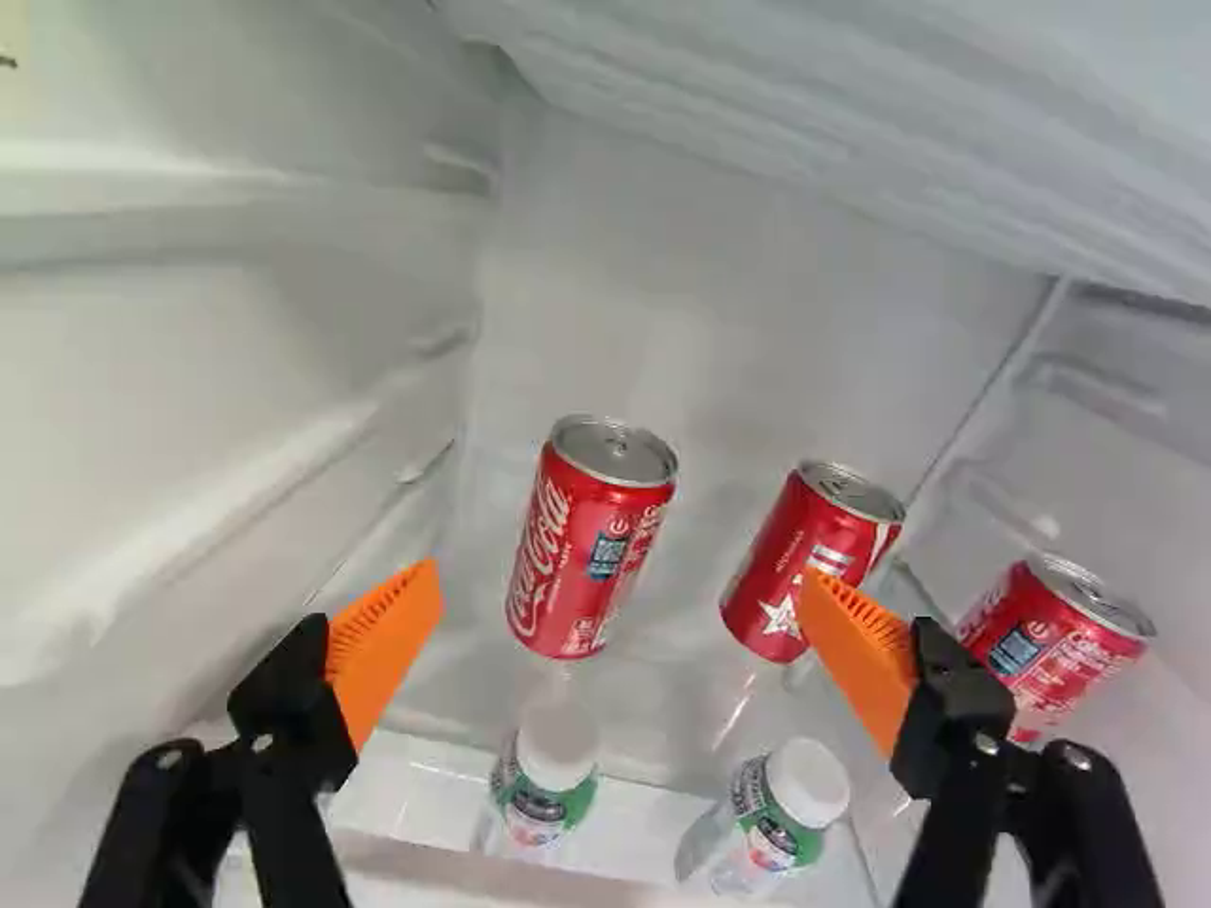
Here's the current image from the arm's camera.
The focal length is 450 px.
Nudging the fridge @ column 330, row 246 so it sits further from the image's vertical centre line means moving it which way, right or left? Left.
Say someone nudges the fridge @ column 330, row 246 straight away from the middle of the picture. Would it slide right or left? Left.
